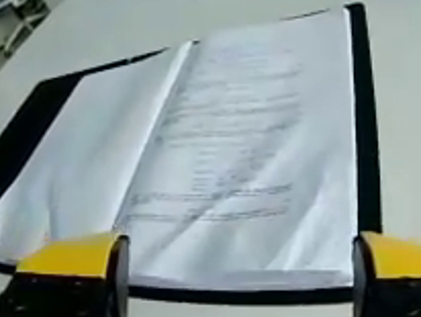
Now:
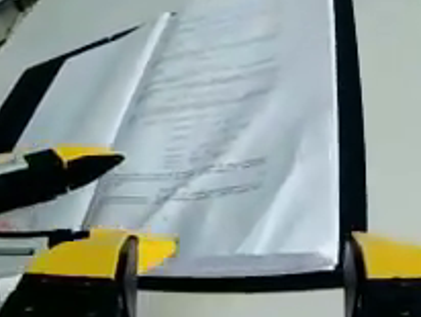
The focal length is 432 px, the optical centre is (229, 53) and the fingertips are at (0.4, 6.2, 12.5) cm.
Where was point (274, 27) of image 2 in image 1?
[297, 65]
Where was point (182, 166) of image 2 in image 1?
[210, 189]
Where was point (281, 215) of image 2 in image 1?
[307, 237]
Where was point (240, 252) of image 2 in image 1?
[269, 269]
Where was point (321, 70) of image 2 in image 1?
[342, 108]
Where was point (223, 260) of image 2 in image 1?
[253, 276]
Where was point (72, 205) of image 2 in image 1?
[96, 219]
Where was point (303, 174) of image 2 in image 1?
[327, 202]
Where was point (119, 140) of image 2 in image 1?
[145, 160]
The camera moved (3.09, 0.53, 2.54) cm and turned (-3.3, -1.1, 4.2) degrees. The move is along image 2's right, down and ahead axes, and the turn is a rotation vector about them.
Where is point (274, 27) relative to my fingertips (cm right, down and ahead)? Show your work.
Match in image 1: (297, 65)
Lens distortion: small
Corrected for the turn = (297, 65) rotated by (3.3, 1.1, -4.2) degrees = (305, 35)
Shift in x = 305 - 274 = 31 px
Pixels from centre = 305 - 229 = 76 px
Depth = (focal length × move right - pixels from centre × move ahead) / shift = (432 × 3.09 - 76 × 2.54) / 31 = (1334.88 - 193.04) / 31 = 1141.84 / 31 = 36.8 cm
Right of the camera = (x - centre x) × depth / focal length = (274 - 229) × 36.8 / 432 = 3.8 cm
Down from the camera = (y - centre y) × depth / focal length = (27 - 53) × 36.8 / 432 = -2.2 cm
Offset = (right, down, depth) - fingertips = (3.8, -2.2, 36.8) - (0.4, 6.2, 12.5) = (3.4, -8.4, 24.3) cm
Would the fingertips close on that exact spot? no
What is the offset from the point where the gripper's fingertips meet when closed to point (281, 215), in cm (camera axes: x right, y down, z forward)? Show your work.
Match in image 1: (307, 237)
Lens distortion: too large to triangulate
Depth by eye ≈ 21.8 cm
Right of the camera ≈ 2.8 cm
Down from the camera ≈ 8.6 cm
Offset = (right, down, depth) - fingertips = (2.8, 8.6, 21.8) - (0.4, 6.2, 12.5) = (2.4, 2.4, 9.3) cm
Would the fingertips close on that exact spot? no
